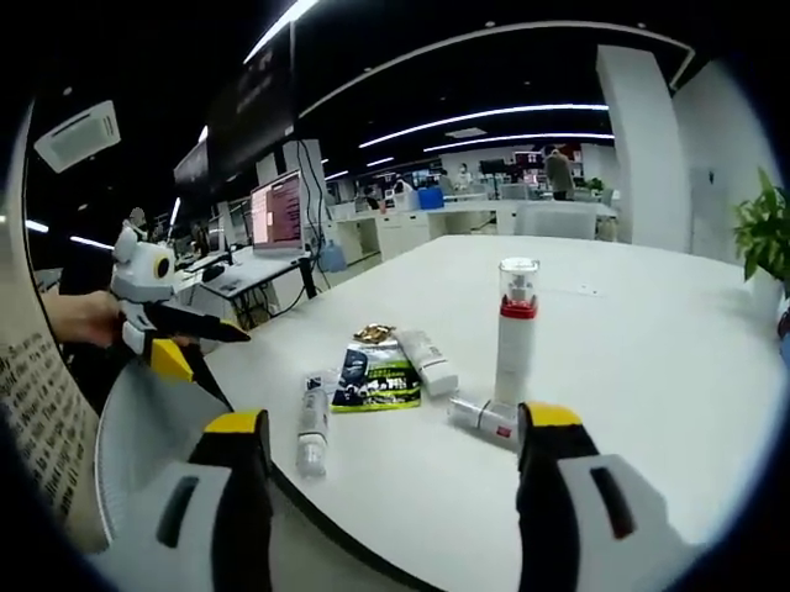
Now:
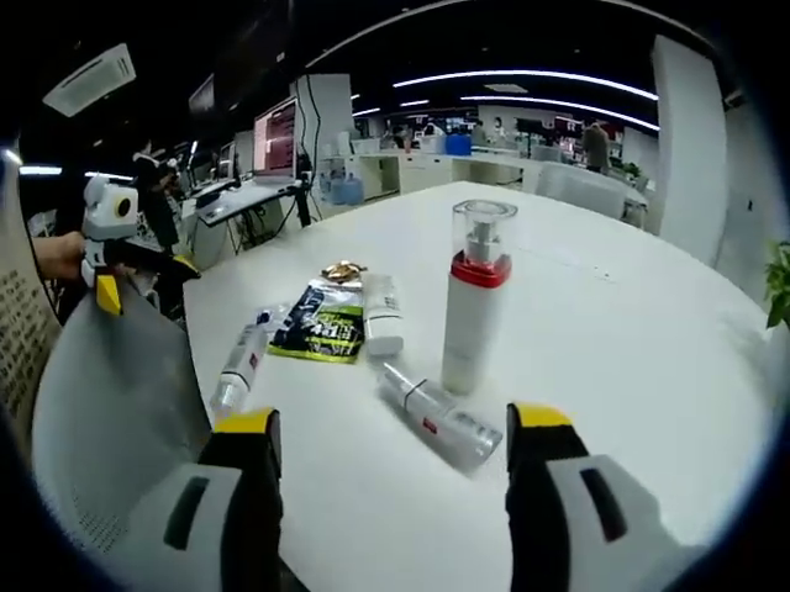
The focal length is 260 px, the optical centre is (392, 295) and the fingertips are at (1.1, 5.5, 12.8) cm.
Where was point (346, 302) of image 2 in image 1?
[390, 358]
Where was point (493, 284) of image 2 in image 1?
[531, 315]
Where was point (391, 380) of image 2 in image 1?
[462, 409]
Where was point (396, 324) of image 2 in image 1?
[447, 367]
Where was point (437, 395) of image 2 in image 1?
[501, 408]
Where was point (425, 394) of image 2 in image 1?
[491, 411]
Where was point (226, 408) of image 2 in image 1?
[314, 465]
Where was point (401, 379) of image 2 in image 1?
[468, 406]
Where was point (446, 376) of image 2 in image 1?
[499, 395]
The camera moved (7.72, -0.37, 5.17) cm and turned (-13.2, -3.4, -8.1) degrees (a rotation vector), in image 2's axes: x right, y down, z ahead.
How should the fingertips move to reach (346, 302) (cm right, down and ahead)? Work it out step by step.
In image 1: (390, 358)
Lens distortion: small
Without the rotation = (390, 358) rotated by (13.2, 3.4, 8.1) degrees = (401, 297)
Shift in x = 401 - 346 = 55 px
Pixels from centre = 401 - 392 = 9 px
Depth = (focal length × move right - pixels from centre × move ahead) / shift = (260 × 7.72 - 9 × 5.17) / 55 = (2007.2 - 46.53) / 55 = 1960.67 / 55 = 35.6 cm
Right of the camera ≈ -6.5 cm
Down from the camera ≈ 1.0 cm
From the fingertips = (right, down, depth) - fingertips = (-6.5, 1.0, 35.6) - (1.1, 5.5, 12.8) = (-7.6, -4.5, 22.8) cm
Between the fingers? no
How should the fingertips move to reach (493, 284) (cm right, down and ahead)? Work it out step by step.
In image 1: (531, 315)
Lens distortion: too large to triangulate
Depth ≈ 15.9 cm
Right of the camera ≈ 6.5 cm
Down from the camera ≈ -0.7 cm
From the fingertips = (right, down, depth) - fingertips = (6.5, -0.7, 15.9) - (1.1, 5.5, 12.8) = (5.4, -6.2, 3.1) cm
Between the fingers? no
